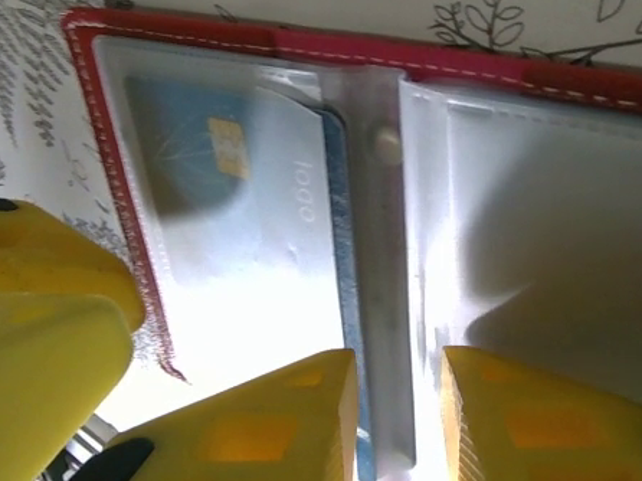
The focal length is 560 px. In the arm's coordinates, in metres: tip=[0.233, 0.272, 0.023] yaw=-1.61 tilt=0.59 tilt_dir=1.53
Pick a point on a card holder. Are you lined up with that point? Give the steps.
Card holder: at (611, 229)
Spot straight below the gripper: (426, 343)
Offset right in the image ≈ 0.027 m
Offset up in the image ≈ 0.032 m
Image right, in the arm's axes = (cos(yaw), sin(yaw)) = (cos(-1.61), sin(-1.61)) = (-0.039, -0.999)
Image up, in the arm's axes = (-sin(yaw), cos(yaw)) = (0.999, -0.039)
Move = offset right × image right + offset up × image up = 0.027 × (-0.039, -0.999) + 0.032 × (0.999, -0.039) = (0.031, -0.028) m
New position = tip + move = (0.233, 0.272) + (0.031, -0.028) = (0.264, 0.244) m
Distance to move = √(0.031² + (-0.028)²) = 0.042 m
Lined up (within 0.02 m)? 0.042 ≥ 0.02, so no
